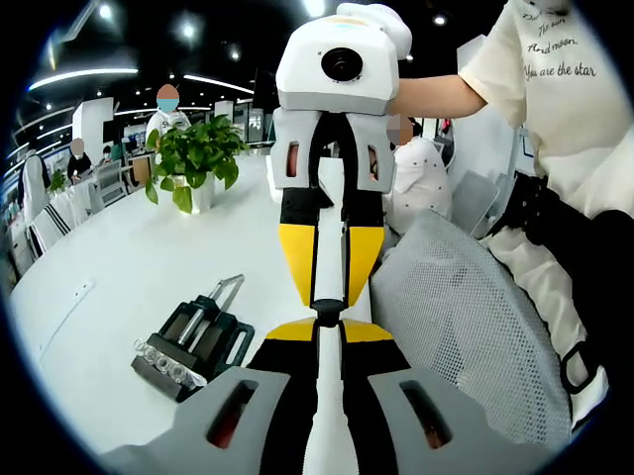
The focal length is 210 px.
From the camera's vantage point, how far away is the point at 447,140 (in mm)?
2022

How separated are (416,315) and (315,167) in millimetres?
226

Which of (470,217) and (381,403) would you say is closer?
(381,403)

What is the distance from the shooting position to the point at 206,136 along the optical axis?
0.49m

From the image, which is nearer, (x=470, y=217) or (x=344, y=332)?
(x=344, y=332)

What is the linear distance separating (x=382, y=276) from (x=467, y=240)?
0.16m

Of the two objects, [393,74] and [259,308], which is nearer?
[393,74]

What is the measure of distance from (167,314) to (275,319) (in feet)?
0.60

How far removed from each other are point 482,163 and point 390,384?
2.10m

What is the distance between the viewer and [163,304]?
0.26 meters

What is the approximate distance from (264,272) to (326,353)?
7.65 inches

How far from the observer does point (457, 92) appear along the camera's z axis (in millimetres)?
204

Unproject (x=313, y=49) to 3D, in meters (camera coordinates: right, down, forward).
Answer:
(-0.006, -0.096, 0.081)

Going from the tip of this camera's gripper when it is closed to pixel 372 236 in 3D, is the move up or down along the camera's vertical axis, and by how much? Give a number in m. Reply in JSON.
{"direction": "up", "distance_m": 0.055}

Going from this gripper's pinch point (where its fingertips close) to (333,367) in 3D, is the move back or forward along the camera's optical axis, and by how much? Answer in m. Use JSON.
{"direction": "forward", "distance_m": 0.097}

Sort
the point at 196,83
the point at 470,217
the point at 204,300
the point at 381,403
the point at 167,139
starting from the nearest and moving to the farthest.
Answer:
the point at 381,403
the point at 204,300
the point at 167,139
the point at 470,217
the point at 196,83

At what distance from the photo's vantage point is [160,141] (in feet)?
1.49

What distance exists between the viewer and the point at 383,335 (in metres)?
0.09

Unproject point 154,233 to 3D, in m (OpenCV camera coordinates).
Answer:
(-0.492, 0.009, 0.457)

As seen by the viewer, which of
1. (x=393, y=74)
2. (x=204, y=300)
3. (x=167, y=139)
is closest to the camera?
(x=393, y=74)

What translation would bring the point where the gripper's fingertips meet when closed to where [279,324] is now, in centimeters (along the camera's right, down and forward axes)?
(-6.6, 7.5, 15.4)

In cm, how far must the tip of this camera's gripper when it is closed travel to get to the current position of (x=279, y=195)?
8.6

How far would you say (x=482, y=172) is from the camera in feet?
4.72

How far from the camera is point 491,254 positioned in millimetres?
173

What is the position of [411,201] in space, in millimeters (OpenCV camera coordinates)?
(344, -113, 771)

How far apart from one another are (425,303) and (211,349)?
27.0cm

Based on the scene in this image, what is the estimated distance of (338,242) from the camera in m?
0.48
